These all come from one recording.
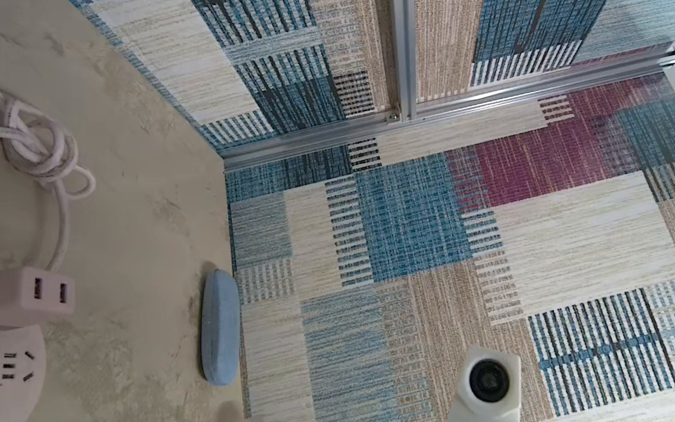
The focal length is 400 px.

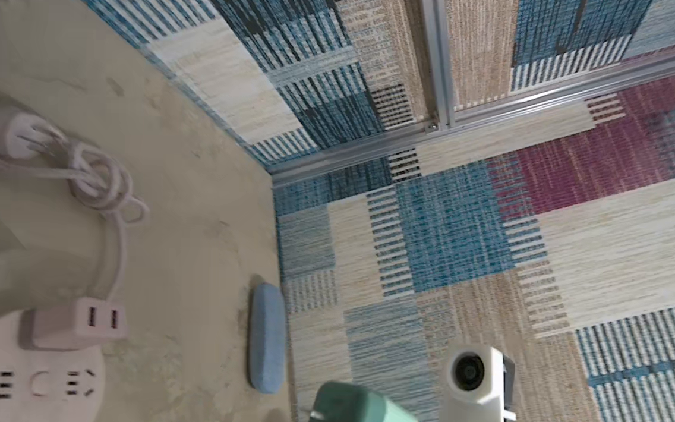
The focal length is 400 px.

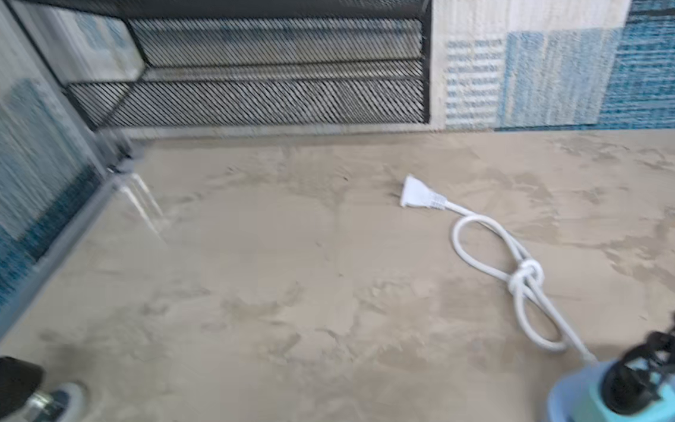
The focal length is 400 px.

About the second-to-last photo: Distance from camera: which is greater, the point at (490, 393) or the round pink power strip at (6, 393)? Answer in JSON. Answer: {"answer": "round pink power strip at (6, 393)"}
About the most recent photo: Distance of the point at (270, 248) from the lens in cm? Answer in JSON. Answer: {"answer_cm": 39.6}
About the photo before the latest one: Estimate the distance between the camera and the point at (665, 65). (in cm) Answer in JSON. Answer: {"answer_cm": 67.0}
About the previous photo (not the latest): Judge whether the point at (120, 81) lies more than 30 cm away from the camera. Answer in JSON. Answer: {"answer": true}
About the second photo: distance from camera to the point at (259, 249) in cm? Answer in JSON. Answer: {"answer_cm": 72.9}
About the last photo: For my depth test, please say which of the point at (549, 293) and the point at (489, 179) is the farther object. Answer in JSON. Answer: {"answer": "point at (489, 179)"}
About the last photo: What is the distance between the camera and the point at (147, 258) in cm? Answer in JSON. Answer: {"answer_cm": 41.3}
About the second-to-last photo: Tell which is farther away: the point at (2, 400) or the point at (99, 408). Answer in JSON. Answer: {"answer": "point at (99, 408)"}
